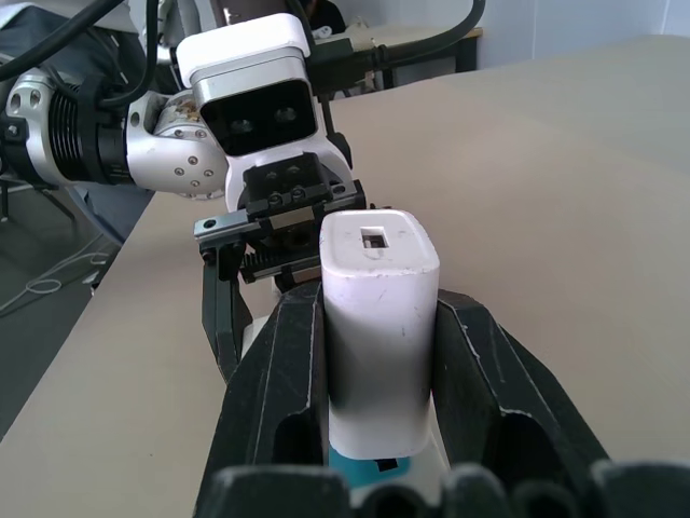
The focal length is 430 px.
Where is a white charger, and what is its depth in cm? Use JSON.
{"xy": [380, 325], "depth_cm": 7.9}
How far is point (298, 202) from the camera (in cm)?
17.5
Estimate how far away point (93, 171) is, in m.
0.254
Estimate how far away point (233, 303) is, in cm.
16.5
